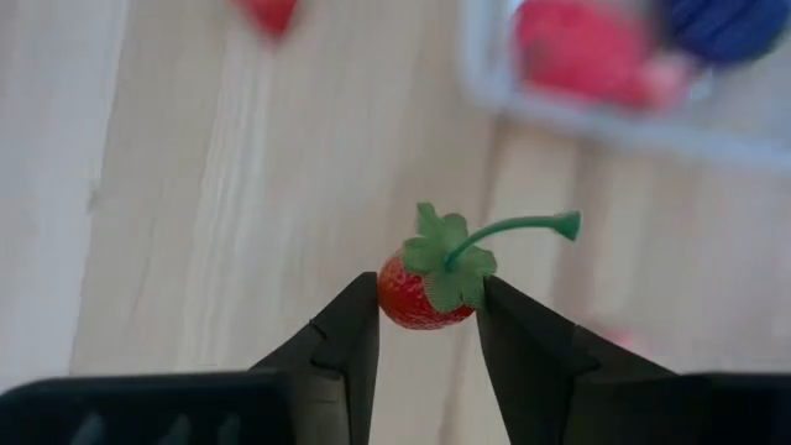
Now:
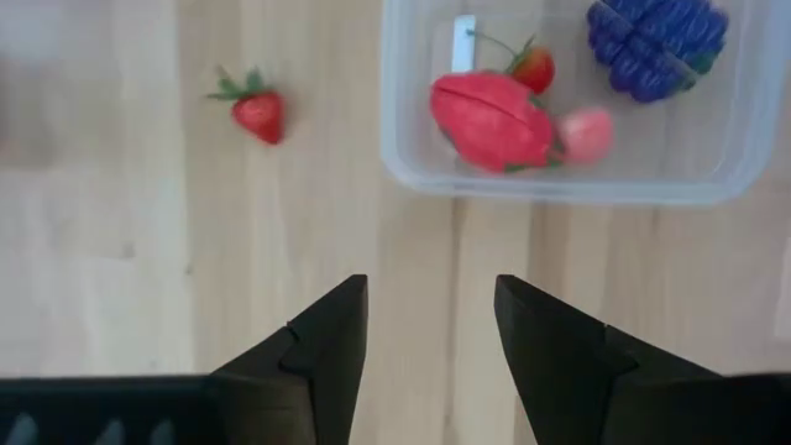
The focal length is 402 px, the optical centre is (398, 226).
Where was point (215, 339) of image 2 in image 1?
[120, 304]
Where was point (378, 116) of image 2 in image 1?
[416, 32]
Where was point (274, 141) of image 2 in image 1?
[280, 28]
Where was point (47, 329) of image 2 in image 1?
out of view
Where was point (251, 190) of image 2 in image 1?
[224, 93]
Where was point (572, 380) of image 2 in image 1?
on the gripper
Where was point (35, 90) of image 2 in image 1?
out of view
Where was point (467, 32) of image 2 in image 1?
out of view
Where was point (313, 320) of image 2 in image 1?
on the gripper
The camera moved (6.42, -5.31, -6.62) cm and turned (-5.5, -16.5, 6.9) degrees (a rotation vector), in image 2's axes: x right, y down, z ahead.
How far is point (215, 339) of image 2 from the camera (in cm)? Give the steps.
Same point in image 1: (120, 304)
Lens distortion: small
With the camera's turn undone = (120, 304) rotated by (5.5, 16.5, -6.9) degrees = (276, 278)
Shift in x = 276 - 215 = 61 px
Pixels from centre = 276 - 398 = -122 px
Depth = (focal length * move right - pixels from centre * move ahead) / shift = (402 * 6.42 - (-122) * (-6.62)) / 61 = (2580.84 - 807.64) / 61 = 1773.2 / 61 = 29.1 cm
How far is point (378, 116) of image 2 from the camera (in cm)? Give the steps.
Same point in image 1: (416, 32)
Lens distortion: small
With the camera's turn undone = (416, 32) rotated by (5.5, 16.5, -6.9) degrees = (512, -38)
Shift in y = -38 - 116 = -154 px
Pixels from centre = -38 - 226 = -264 px
Depth = (focal length * move down - pixels from centre * move ahead) / shift = (402 * (-5.31) - (-264) * (-6.62)) / (-154) = (-2134.62 - 1747.68) / (-154) = -3882.3 / (-154) = 25.2 cm
